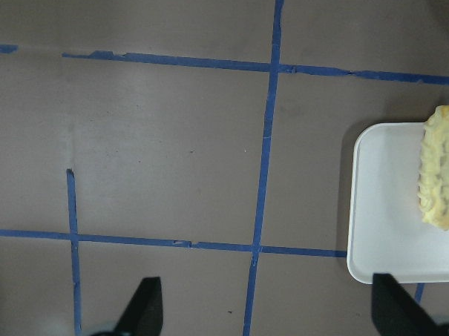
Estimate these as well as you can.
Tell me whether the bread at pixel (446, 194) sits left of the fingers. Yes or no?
No.
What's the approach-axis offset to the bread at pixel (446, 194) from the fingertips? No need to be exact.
0.25 m.
